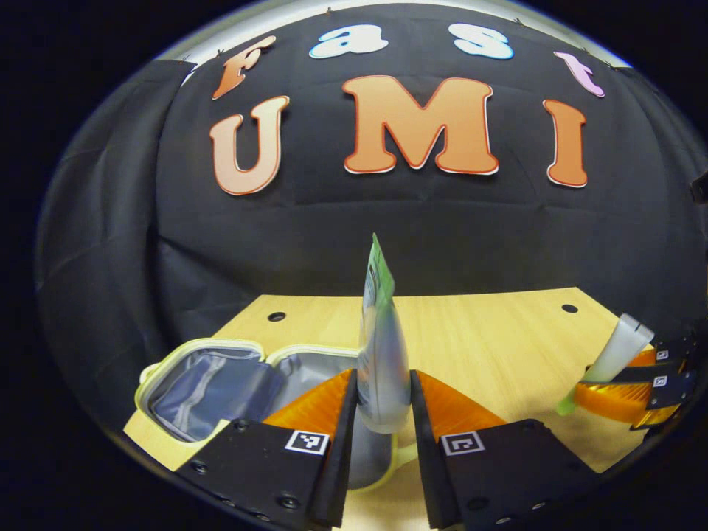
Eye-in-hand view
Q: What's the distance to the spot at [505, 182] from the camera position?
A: Roughly 47.8 cm.
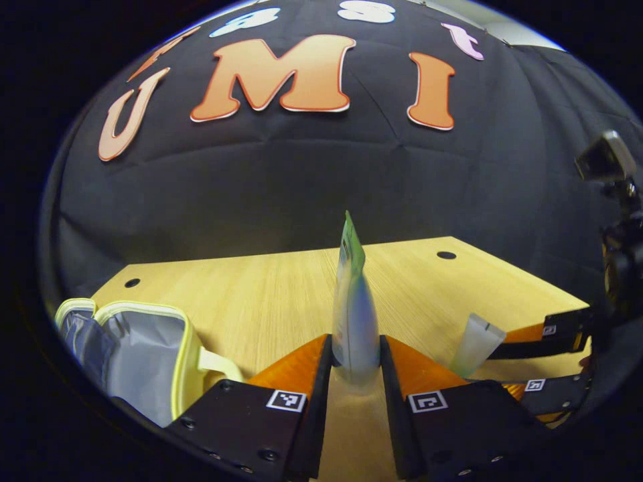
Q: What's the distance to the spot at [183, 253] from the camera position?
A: Roughly 54.4 cm.
